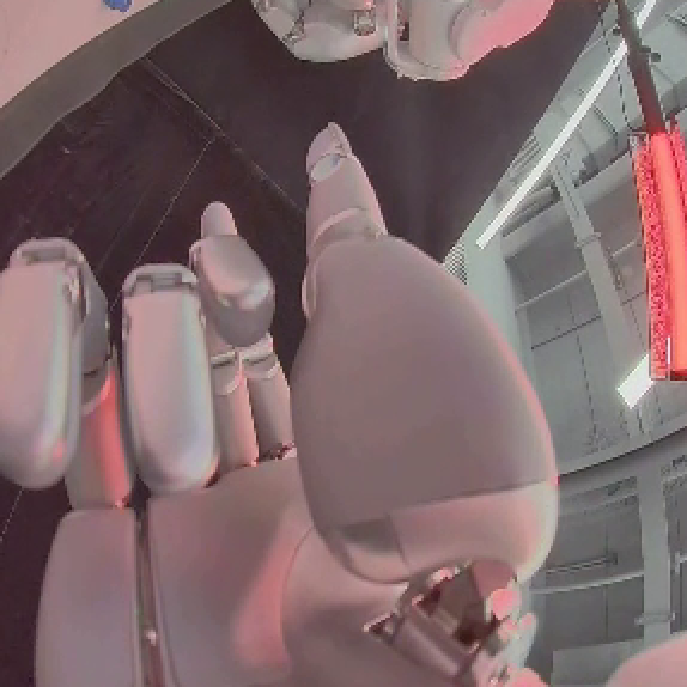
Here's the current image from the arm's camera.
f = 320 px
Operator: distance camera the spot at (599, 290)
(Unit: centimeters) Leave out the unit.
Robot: 195.2
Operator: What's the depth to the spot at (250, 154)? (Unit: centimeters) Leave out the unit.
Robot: 88.8
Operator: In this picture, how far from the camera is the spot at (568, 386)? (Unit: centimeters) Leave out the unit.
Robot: 251.9
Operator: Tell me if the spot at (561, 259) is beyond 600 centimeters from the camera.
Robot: no
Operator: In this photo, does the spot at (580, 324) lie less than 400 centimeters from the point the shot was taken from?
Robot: yes
